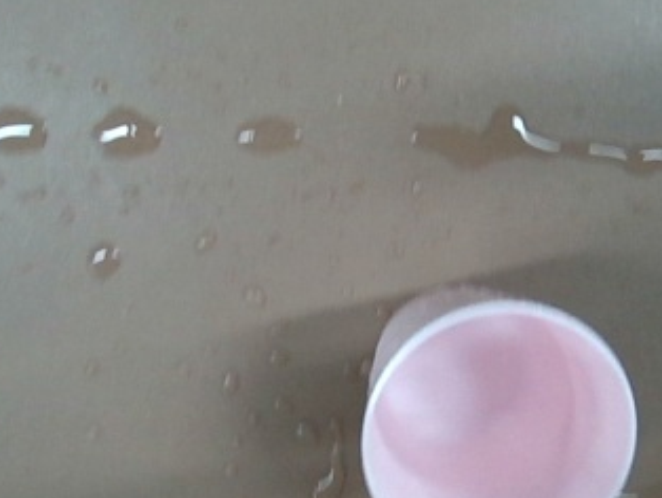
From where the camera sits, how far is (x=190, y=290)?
294 mm

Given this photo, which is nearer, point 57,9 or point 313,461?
point 57,9

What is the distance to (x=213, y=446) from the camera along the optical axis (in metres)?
0.30

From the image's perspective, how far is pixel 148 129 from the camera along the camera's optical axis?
0.941ft

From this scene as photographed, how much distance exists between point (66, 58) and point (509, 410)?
194mm

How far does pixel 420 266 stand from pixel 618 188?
0.250ft

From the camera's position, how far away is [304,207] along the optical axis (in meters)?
0.29

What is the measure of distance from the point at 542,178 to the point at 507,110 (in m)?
0.03

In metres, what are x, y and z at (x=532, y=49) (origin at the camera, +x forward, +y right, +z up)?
(0.285, 0.069, 0.067)

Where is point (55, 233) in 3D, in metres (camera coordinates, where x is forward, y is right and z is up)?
(0.291, -0.095, 0.005)

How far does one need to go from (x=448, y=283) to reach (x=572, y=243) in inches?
1.87

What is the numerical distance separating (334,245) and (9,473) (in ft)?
0.48

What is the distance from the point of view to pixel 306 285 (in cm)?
29.5

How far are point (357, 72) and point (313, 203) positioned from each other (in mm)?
46

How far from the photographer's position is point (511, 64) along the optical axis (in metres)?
0.29

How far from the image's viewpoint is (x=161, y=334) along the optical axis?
29.6 cm

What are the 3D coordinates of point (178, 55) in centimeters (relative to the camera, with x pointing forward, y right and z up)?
(28.4, -5.0, 6.3)

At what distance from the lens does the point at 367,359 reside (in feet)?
0.98

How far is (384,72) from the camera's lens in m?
0.28
